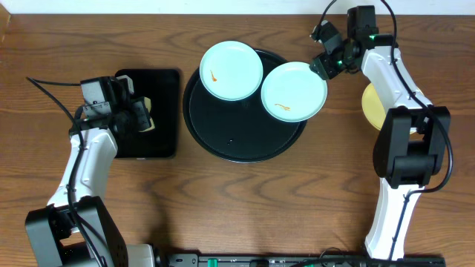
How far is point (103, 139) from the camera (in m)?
0.56
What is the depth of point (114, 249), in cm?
45.0
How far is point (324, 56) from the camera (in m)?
0.84
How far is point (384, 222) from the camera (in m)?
0.62
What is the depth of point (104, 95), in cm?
65.9
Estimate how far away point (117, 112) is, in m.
0.72
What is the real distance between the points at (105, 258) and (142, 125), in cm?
39.0
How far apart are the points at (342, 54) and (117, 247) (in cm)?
63.1
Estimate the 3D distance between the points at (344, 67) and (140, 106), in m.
0.49
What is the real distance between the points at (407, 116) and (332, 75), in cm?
35.0
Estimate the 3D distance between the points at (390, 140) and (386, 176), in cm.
6.5
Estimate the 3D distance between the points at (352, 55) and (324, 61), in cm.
14.4
